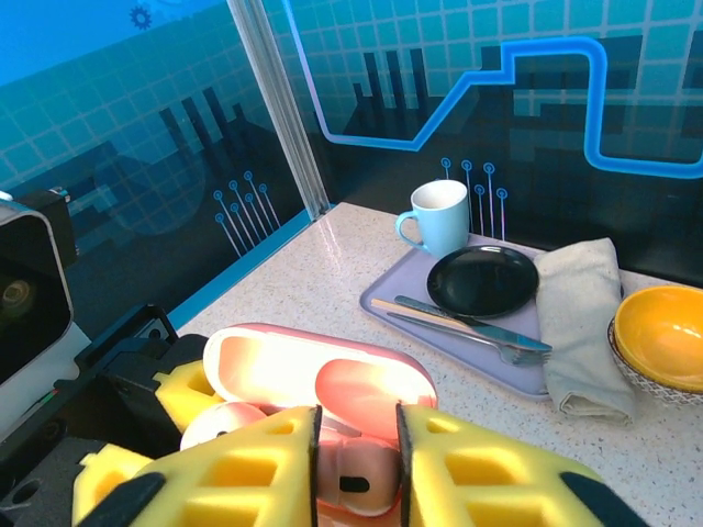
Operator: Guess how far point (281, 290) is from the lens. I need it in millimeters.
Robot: approximately 735 millimeters
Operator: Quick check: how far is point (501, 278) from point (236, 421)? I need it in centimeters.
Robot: approximately 55.5 centimeters
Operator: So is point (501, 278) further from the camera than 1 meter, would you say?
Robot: no
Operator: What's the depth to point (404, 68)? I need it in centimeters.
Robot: approximately 62.6 centimeters
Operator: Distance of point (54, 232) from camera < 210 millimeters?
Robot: yes
